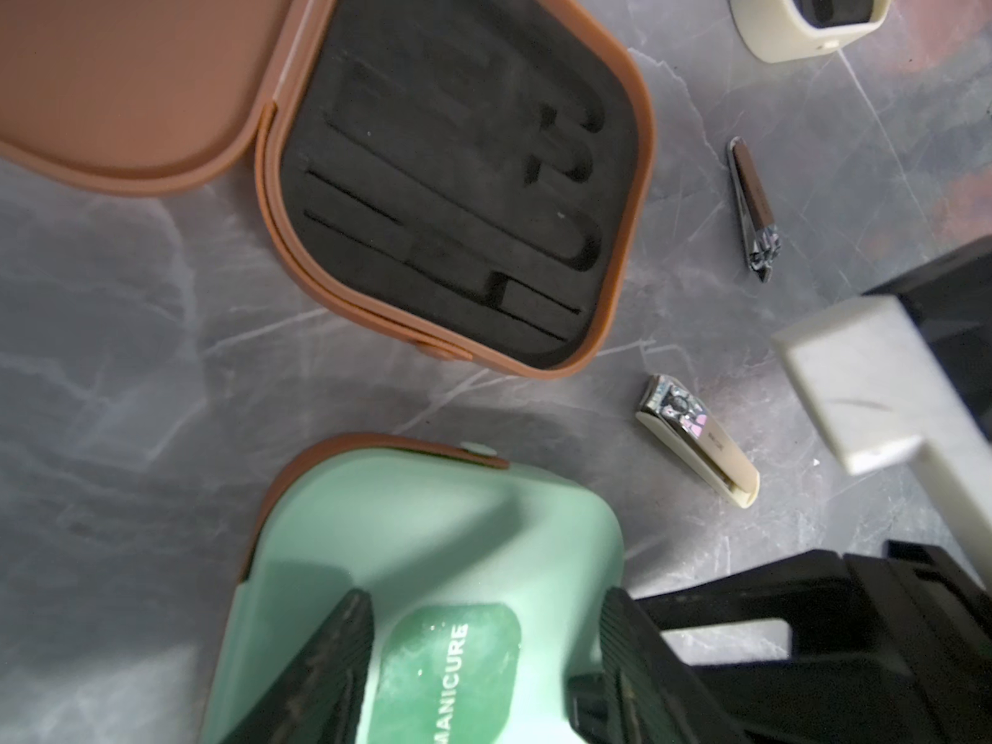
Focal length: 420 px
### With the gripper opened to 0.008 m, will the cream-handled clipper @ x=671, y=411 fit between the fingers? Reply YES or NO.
NO

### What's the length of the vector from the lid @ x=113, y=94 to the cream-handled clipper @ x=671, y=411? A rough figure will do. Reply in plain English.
The cream-handled clipper @ x=671, y=411 lies at a distance from the lid @ x=113, y=94 of about 0.16 m.

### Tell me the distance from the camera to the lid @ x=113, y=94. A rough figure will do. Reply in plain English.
Along the camera's viewing axis, the lid @ x=113, y=94 is 0.07 m out.

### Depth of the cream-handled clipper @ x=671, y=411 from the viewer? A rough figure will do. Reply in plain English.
As far as I can tell, the cream-handled clipper @ x=671, y=411 is 0.15 m from the camera.

